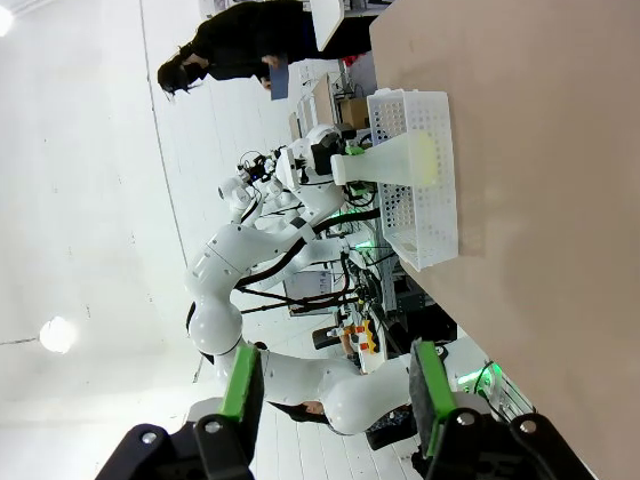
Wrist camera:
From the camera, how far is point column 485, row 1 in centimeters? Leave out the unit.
41
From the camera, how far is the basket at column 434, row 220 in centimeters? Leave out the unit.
63
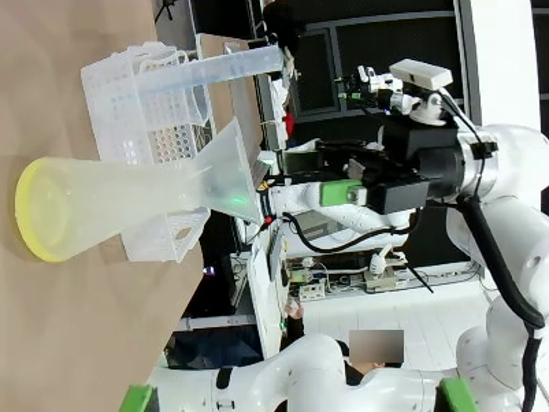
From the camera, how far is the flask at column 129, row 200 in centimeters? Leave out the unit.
42
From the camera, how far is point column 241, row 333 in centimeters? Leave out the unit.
248
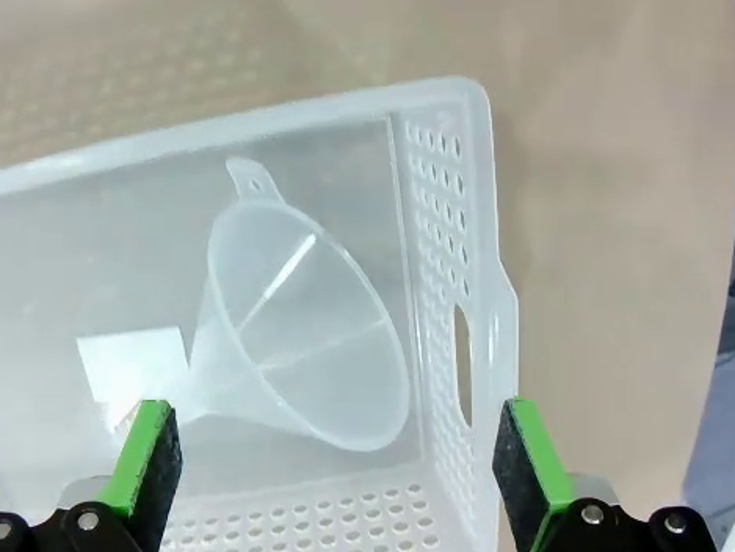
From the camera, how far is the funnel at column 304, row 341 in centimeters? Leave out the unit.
26
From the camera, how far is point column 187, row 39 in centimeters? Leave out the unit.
20
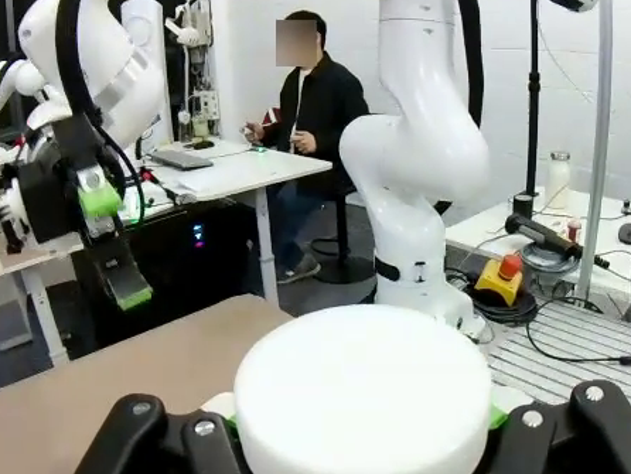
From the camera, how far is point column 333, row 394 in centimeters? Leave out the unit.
10
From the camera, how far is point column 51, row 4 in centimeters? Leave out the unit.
41
